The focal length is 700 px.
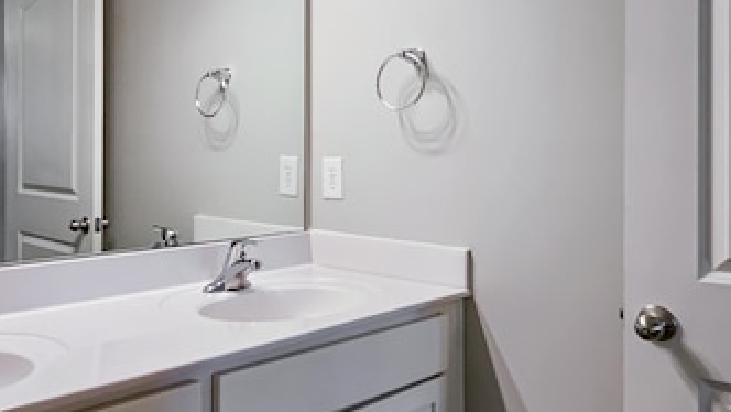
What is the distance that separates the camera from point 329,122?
6.44 feet

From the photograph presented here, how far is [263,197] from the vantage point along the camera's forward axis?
1.97 meters

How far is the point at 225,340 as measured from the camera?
4.03 ft

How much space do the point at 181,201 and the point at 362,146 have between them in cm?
51

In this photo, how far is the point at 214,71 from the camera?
1869 millimetres

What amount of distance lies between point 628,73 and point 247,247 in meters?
1.02

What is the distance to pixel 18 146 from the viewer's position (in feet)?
4.81

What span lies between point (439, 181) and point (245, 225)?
55 cm

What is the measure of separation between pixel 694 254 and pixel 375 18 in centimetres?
96

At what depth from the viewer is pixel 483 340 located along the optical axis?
1.73 metres

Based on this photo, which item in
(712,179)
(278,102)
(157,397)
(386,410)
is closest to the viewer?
(157,397)

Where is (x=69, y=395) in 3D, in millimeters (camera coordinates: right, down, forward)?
(-405, 259, 928)

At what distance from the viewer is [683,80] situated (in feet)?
4.09

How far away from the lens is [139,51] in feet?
5.61

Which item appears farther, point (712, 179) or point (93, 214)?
point (93, 214)

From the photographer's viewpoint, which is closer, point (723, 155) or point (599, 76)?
point (723, 155)

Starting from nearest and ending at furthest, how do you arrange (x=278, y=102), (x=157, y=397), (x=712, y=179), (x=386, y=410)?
(x=157, y=397) < (x=712, y=179) < (x=386, y=410) < (x=278, y=102)

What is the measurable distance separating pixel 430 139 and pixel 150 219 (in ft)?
2.39

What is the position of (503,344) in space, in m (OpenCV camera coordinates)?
(0.31, 0.31, 1.70)

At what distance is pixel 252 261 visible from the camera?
1.77 metres

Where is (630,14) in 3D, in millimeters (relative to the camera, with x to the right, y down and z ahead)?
(467, -346, 1299)

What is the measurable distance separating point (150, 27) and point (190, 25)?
120 mm

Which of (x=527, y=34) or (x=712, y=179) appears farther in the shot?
(x=527, y=34)
